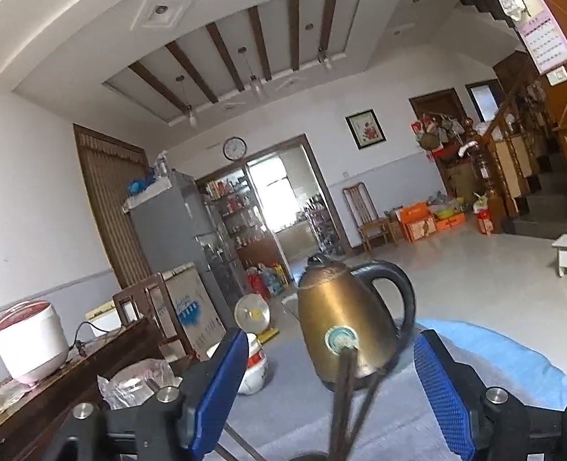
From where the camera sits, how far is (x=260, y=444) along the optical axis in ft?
1.373

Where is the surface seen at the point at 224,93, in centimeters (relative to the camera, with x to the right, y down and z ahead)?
(-83.2, -181.7, 384.2)

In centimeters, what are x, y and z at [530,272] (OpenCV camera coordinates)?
(163.5, 26.1, 159.5)

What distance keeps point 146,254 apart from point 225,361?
10.589 ft

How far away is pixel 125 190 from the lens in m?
3.163

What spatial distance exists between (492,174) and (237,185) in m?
3.574

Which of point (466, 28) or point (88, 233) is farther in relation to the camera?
point (466, 28)

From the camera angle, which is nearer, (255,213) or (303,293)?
(303,293)

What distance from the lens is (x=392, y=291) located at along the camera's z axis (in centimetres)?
261.2

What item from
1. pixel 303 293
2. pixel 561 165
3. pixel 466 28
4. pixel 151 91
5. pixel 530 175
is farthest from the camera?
pixel 466 28

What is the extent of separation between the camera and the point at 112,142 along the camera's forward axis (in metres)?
3.130

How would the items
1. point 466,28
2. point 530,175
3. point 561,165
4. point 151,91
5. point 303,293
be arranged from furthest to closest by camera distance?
point 466,28 > point 151,91 > point 530,175 > point 561,165 > point 303,293

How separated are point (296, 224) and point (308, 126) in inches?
60.79

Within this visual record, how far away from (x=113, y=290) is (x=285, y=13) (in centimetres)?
297.0

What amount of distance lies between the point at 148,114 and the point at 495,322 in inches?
155.08

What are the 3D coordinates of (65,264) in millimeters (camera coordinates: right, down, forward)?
(-1596, 210, 1854)

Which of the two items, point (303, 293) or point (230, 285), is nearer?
point (303, 293)

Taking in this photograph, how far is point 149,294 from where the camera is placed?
1.665 metres

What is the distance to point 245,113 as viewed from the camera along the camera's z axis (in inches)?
183.19

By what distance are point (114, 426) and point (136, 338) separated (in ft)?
3.295

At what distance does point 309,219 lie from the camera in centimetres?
491.0

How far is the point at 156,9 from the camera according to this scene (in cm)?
174.7

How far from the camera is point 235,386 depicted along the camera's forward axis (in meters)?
0.094
